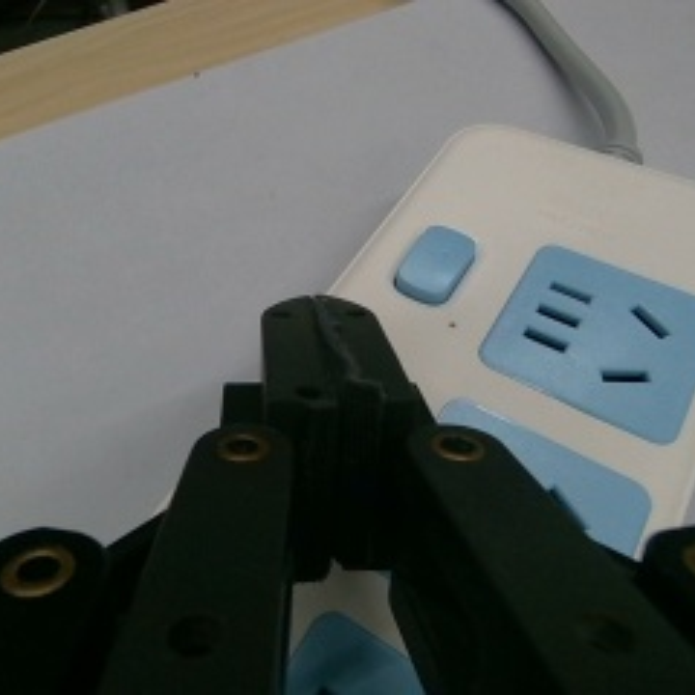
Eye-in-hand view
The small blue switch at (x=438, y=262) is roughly 0.01 meters across.
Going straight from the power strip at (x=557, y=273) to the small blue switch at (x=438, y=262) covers 0.02 meters.
